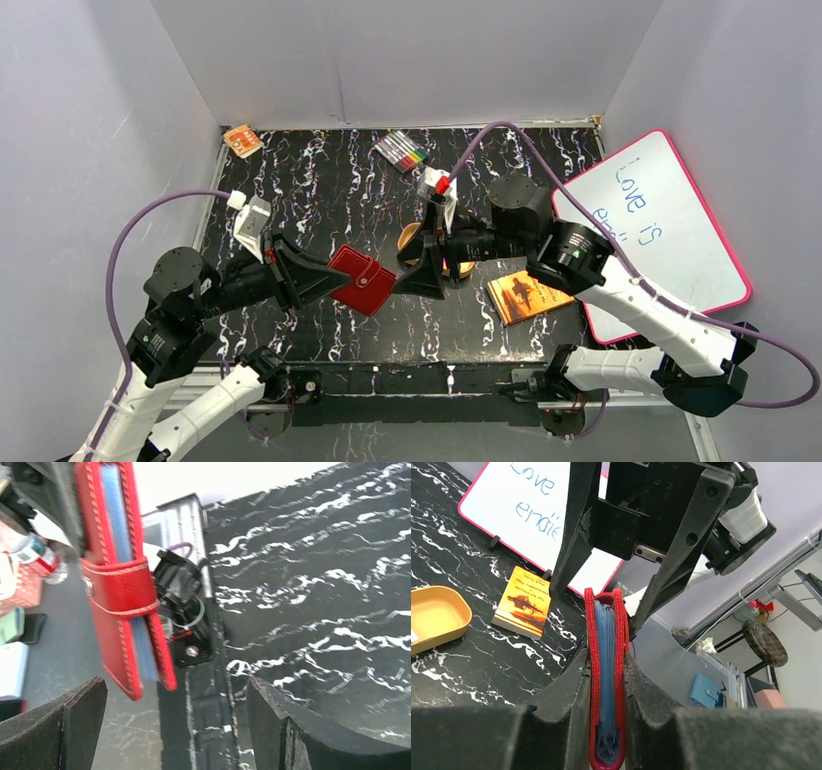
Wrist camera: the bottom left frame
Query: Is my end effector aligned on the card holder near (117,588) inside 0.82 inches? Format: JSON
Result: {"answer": false}
